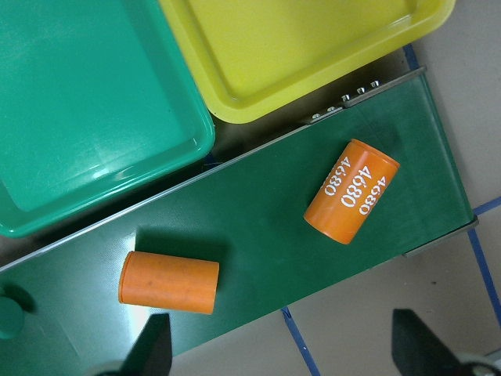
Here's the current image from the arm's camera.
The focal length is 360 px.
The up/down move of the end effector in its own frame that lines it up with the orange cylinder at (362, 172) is 54 millimeters up.
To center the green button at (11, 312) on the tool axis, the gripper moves 234 millimeters left and 76 millimeters down.
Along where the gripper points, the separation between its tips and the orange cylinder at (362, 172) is 150 millimeters.
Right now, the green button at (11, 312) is 296 millimeters from the gripper tips.
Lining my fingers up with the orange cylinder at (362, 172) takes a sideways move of 80 millimeters right.
